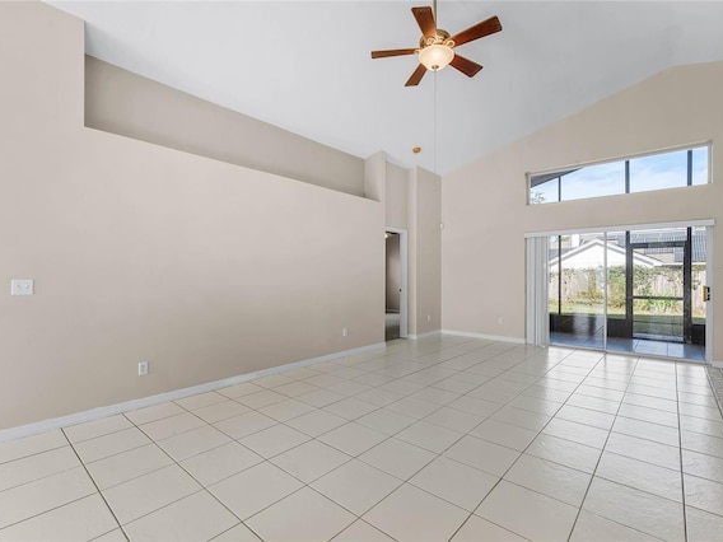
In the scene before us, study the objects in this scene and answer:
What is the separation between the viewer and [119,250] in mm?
3297

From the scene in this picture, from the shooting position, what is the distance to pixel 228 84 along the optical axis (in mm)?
4011

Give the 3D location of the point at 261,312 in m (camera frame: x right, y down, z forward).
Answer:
(-1.32, 0.54, 4.45)

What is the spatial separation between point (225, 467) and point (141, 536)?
0.65 meters

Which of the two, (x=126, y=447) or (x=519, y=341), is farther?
(x=519, y=341)

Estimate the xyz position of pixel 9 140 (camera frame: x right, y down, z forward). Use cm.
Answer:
(-287, -106, 276)

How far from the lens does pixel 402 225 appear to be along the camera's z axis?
691 centimetres

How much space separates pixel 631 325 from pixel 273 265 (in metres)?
6.24

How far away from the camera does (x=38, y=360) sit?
9.43 ft

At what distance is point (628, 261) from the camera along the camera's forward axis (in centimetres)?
573

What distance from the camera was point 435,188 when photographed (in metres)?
7.48

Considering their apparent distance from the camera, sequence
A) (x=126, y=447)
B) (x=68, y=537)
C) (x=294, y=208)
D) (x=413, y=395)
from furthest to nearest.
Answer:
(x=294, y=208) → (x=413, y=395) → (x=126, y=447) → (x=68, y=537)

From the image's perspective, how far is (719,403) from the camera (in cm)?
356

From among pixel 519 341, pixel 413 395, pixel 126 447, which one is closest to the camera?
pixel 126 447

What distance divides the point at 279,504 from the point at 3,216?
3.10m

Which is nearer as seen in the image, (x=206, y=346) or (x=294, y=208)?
(x=206, y=346)

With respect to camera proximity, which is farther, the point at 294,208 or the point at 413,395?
the point at 294,208

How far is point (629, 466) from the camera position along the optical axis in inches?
93.8

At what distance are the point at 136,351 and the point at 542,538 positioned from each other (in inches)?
143

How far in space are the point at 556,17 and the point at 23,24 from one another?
515 centimetres

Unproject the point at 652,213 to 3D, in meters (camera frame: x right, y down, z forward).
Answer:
(4.61, -0.92, 5.37)

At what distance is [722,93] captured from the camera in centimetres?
484

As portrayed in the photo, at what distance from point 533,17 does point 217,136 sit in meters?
3.95
